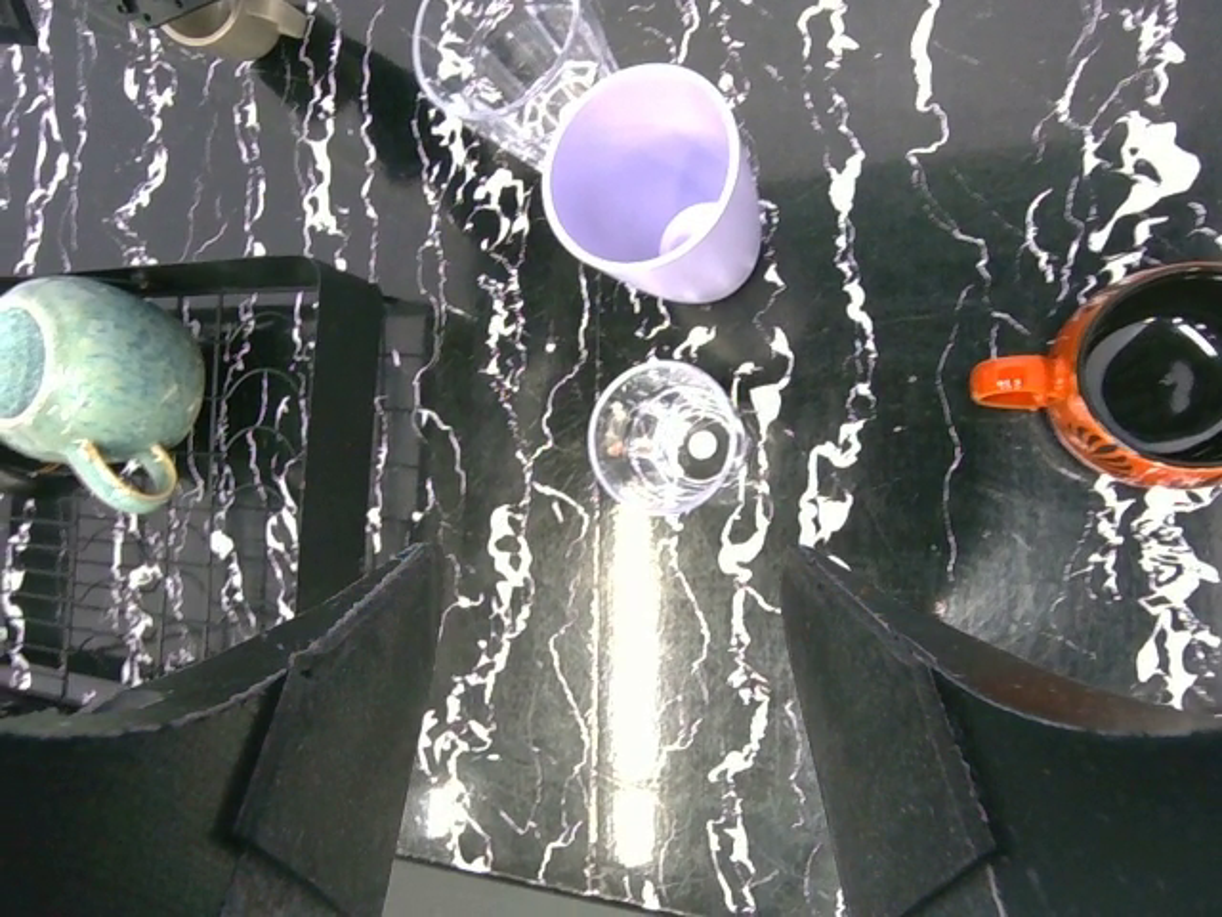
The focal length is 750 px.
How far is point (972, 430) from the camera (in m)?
0.330
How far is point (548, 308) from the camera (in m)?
0.409
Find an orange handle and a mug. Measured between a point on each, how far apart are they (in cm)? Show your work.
Orange handle: at (1016, 383), depth ~ 27.5 cm
Mug: at (100, 371), depth ~ 39.7 cm
Difference across the image ~ 42.6 cm
Depth difference = 39.7 - 27.5 = 12.2 cm
Distance = sqrt(difference across the image**2 + depth difference**2) = sqrt(42.6**2 + 12.2**2) = 44.3 cm
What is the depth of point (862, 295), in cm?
34.9
